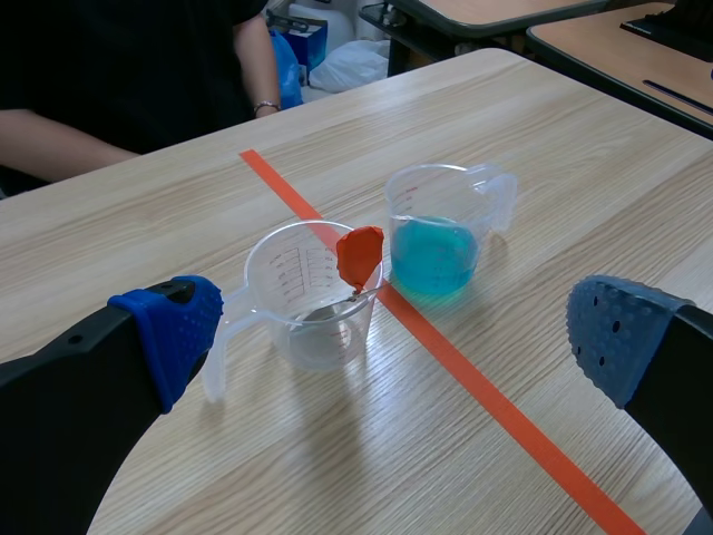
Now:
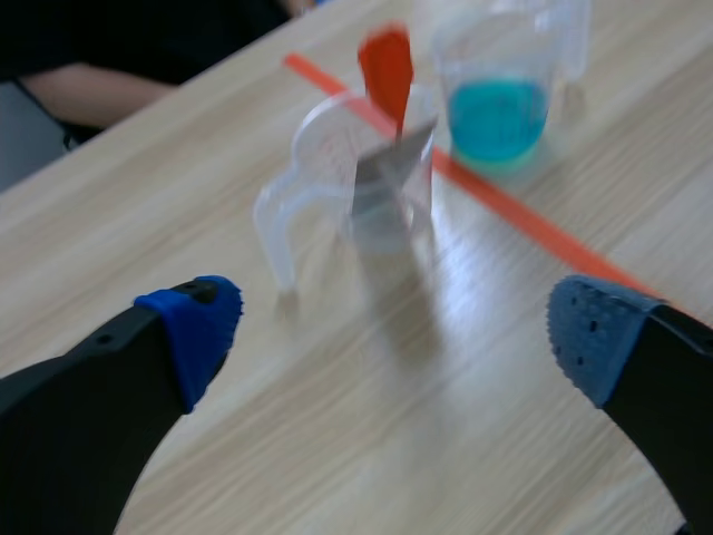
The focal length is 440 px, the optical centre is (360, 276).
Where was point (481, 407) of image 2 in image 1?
out of view
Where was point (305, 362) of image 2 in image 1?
[222, 483]
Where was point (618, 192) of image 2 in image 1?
[530, 342]
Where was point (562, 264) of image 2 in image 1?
[479, 406]
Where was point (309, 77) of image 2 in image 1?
[265, 177]
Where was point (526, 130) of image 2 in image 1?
[458, 275]
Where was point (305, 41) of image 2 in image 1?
[266, 142]
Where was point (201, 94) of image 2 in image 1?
[153, 171]
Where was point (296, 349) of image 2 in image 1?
[215, 467]
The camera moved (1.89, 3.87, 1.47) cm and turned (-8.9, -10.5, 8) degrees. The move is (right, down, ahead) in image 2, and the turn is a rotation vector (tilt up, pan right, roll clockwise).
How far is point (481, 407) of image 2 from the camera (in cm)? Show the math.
Same point in image 1: out of view, so can't triangulate
Depth by eye: about 26.3 cm
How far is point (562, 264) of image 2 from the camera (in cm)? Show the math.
Same point in image 1: (479, 406)
Lens distortion: small
Without the rotation = (479, 406) rotated by (8.9, 10.5, -8) degrees = (579, 317)
Disparity in y = 317 - 264 = 53 px
Pixels from centre = 317 - 276 = 41 px
Depth = (focal length * move down - pixels from centre * move ahead) / disparity = (440 * 3.87 - 41 * 1.47) / 53 = (1702.8 - 60.27) / 53 = 1642.53 / 53 = 31.0 cm
